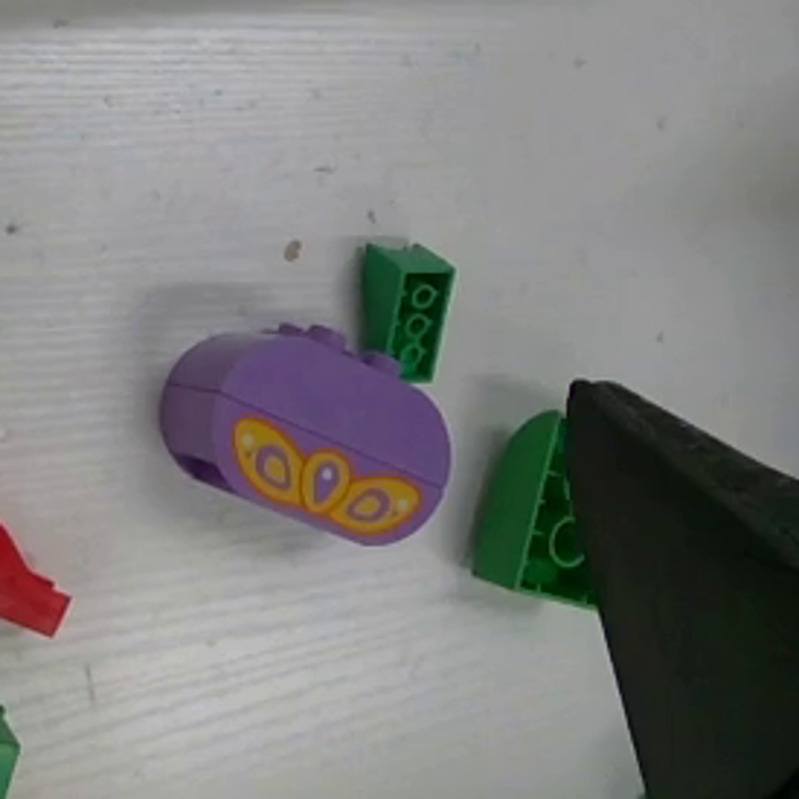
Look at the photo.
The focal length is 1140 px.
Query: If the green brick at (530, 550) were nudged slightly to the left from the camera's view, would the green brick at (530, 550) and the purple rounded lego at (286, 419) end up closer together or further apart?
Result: closer together
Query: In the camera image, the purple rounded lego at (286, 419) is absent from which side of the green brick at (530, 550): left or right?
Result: right
